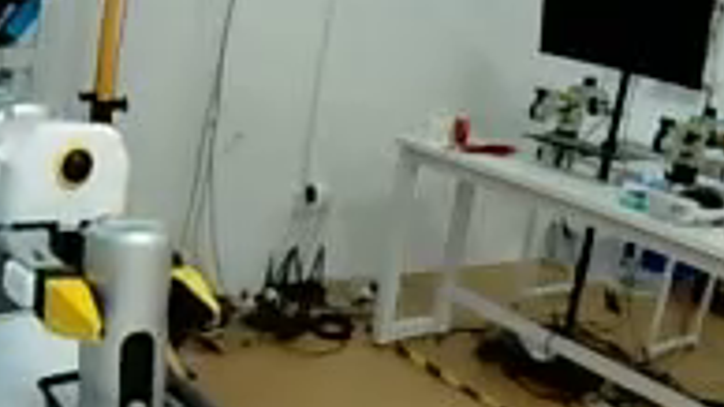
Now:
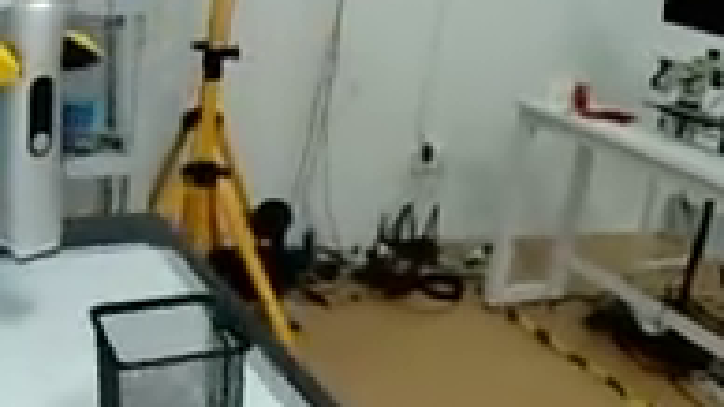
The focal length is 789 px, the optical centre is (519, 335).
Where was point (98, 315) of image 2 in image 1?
[48, 386]
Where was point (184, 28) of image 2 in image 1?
[71, 79]
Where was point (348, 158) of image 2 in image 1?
[233, 204]
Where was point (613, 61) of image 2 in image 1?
[492, 94]
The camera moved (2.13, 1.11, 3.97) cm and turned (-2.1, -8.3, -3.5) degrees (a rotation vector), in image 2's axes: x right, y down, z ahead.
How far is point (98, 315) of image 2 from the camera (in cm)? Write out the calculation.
In image 1: (48, 386)
Lens distortion: too large to triangulate
Depth by eye ~ 39.3 cm
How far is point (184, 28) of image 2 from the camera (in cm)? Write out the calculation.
In image 1: (71, 79)
Lens distortion: too large to triangulate
Depth by eye ~ 216.9 cm
